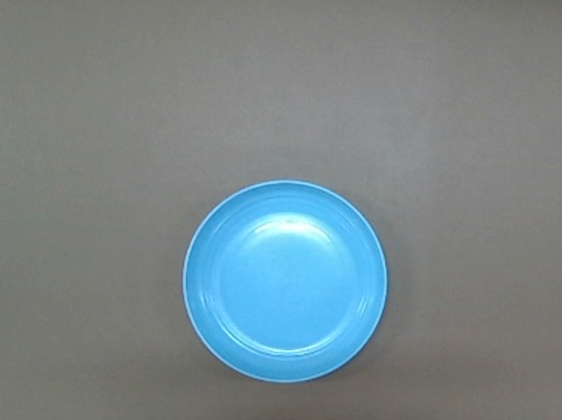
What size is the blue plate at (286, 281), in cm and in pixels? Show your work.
Real size ≈ 19.8 cm
Opposite edges: (183, 281), (387, 281)
Size in the image = 387 - 183 = 204 px
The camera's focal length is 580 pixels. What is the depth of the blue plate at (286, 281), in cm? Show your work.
Depth = focal length · real size / size in the image = 580 · 19.8 / 204 = 56.3 cm
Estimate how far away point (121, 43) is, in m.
0.57
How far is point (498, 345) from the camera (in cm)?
59.4
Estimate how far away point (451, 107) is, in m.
0.59
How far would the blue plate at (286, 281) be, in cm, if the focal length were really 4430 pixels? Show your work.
Depth = focal length · real size / size in the image = 4430 · 19.8 / 204 = 430.0 cm
